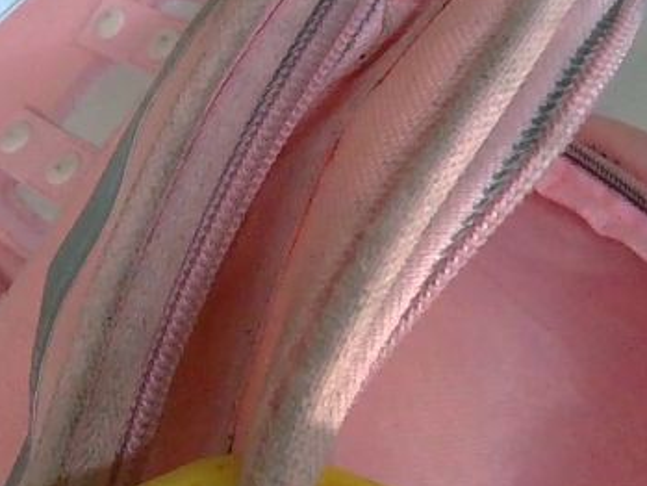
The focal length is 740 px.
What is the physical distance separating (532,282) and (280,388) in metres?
0.158

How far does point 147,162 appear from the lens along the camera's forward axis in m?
0.091

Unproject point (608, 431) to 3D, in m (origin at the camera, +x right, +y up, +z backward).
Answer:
(0.073, -0.049, -0.201)

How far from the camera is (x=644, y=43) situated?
14.13 inches

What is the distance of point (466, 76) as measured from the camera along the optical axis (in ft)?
0.278

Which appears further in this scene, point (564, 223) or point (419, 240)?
point (564, 223)

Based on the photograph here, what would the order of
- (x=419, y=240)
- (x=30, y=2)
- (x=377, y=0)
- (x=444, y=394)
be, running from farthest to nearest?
1. (x=30, y=2)
2. (x=444, y=394)
3. (x=377, y=0)
4. (x=419, y=240)

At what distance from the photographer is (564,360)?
0.701 ft

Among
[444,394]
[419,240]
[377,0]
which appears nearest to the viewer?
[419,240]

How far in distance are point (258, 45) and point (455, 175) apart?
3.2 cm

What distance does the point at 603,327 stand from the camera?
0.692ft

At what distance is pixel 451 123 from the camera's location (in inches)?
3.22

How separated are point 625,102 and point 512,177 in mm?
289

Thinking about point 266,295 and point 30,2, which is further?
point 30,2

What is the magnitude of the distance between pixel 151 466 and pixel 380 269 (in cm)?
4.0

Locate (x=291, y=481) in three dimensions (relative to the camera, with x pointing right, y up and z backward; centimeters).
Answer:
(-0.3, -2.3, -7.3)

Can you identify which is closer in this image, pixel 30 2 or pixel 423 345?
pixel 423 345

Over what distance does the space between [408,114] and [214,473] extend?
4.7 cm

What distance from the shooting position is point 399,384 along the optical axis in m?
0.219

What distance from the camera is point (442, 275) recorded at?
0.265 feet

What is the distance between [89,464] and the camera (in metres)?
0.085

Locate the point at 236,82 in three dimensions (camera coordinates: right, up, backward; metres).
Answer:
(-0.011, 0.020, -0.093)
